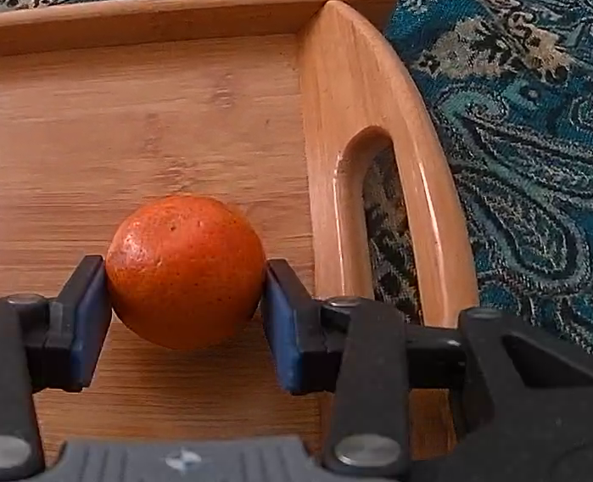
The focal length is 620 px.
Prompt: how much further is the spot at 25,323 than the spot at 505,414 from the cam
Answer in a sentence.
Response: The spot at 25,323 is farther by 0.024 meters.

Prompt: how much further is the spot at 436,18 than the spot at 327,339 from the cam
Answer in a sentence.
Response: The spot at 436,18 is farther by 0.146 meters.

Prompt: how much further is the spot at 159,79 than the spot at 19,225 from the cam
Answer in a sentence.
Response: The spot at 159,79 is farther by 0.038 meters.

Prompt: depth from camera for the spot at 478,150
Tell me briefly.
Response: About 0.214 meters from the camera.

